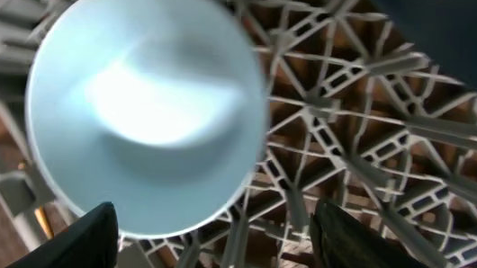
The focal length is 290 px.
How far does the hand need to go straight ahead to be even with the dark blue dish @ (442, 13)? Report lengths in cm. 7.2 centimeters.
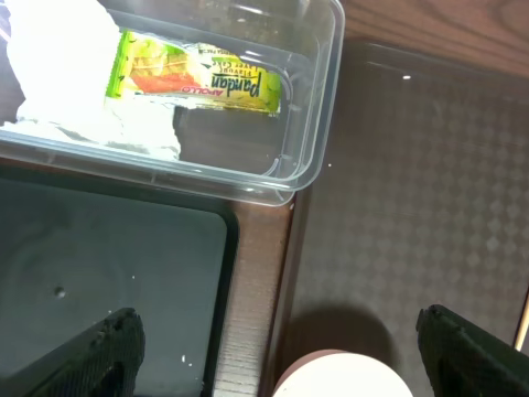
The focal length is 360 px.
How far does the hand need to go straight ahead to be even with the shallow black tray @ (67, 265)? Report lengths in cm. 16.6 centimeters.
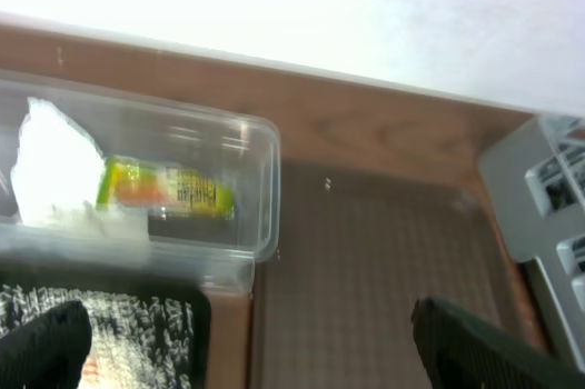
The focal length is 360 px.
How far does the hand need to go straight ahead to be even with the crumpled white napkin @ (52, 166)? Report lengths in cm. 24.7 centimeters.
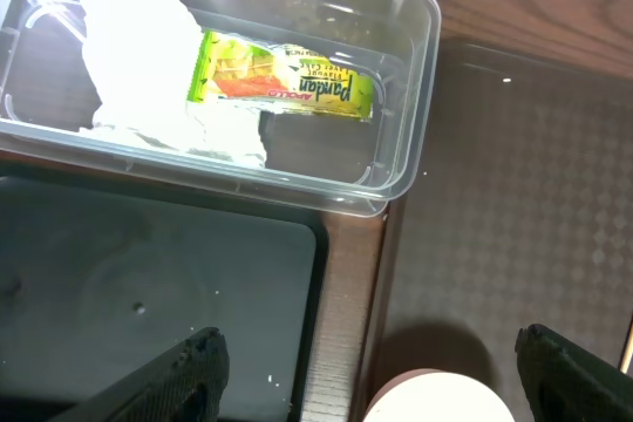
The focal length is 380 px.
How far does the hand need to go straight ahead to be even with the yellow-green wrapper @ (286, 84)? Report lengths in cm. 23.9 centimeters.
